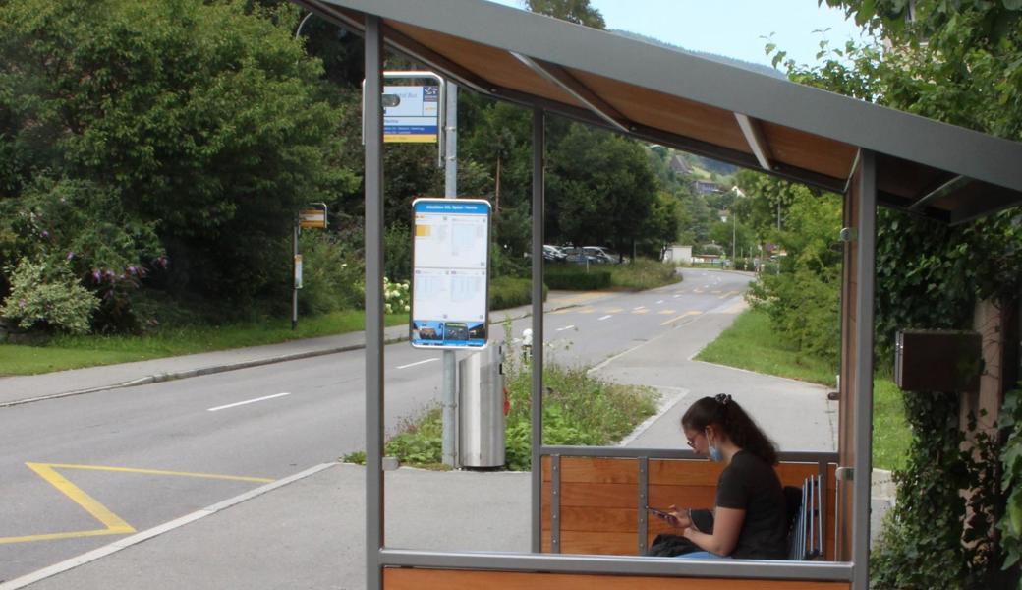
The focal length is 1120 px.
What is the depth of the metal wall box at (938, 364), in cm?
504.7
